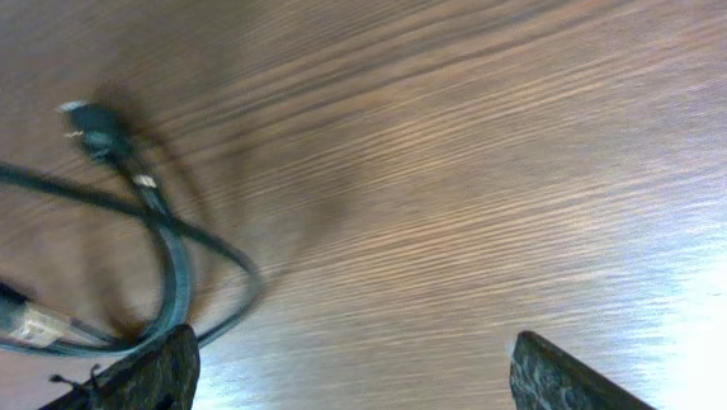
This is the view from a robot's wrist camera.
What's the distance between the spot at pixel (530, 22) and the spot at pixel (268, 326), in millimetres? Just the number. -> 199
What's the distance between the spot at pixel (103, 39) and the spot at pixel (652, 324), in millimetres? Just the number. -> 329
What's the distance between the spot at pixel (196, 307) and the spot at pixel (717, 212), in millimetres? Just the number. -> 257
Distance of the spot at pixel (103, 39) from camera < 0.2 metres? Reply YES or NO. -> NO.
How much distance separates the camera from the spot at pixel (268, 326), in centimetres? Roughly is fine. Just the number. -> 23
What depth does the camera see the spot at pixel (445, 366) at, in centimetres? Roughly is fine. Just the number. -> 20
